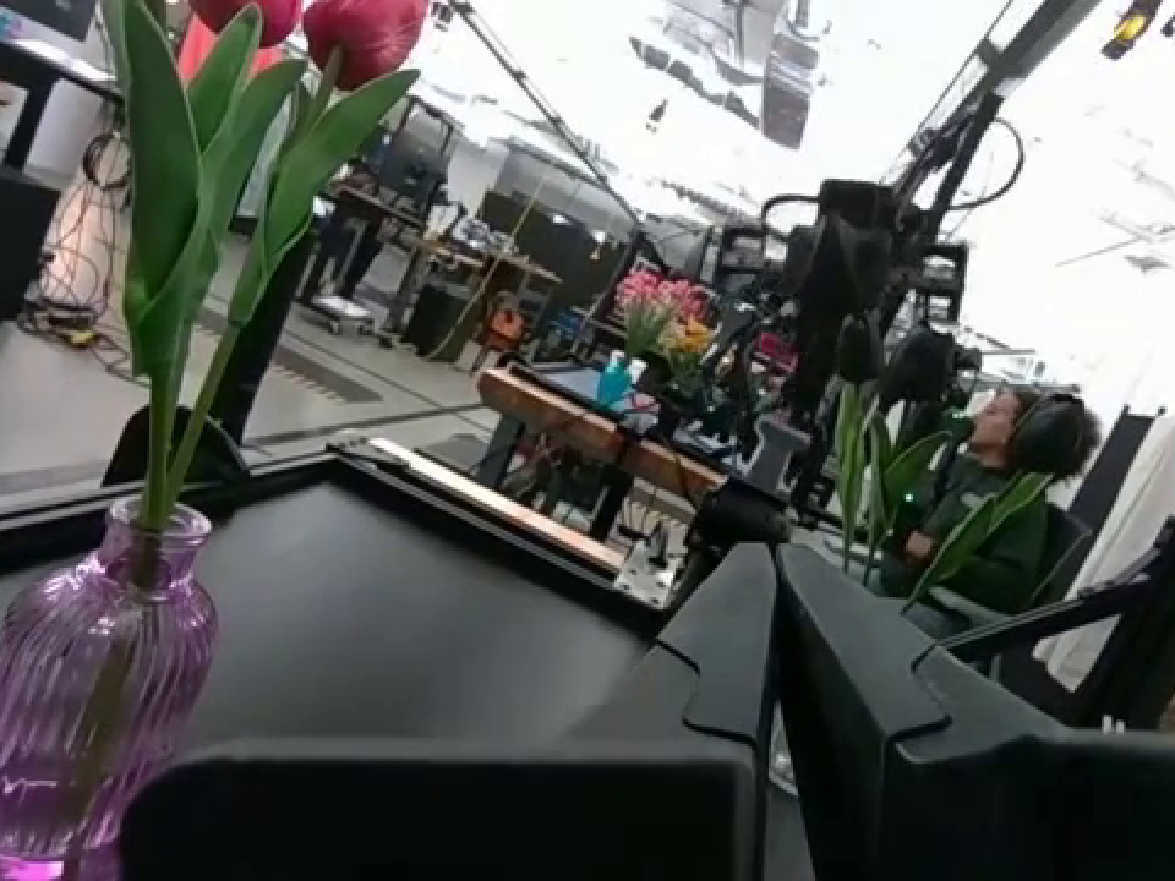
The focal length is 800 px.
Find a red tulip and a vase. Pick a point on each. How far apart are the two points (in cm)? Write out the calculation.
Red tulip: at (378, 40), depth ≈ 26.8 cm
Vase: at (96, 669), depth ≈ 24.1 cm
Offset in the image plane ≈ 22.0 cm
Depth offset = 26.8 - 24.1 = 2.7 cm
Straight-line distance = √(offset in the image plane² + depth offset²) = √(22.0² + 2.7²) = 22.2 cm
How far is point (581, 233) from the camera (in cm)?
552.4
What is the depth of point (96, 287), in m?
3.44
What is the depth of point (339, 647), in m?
0.47
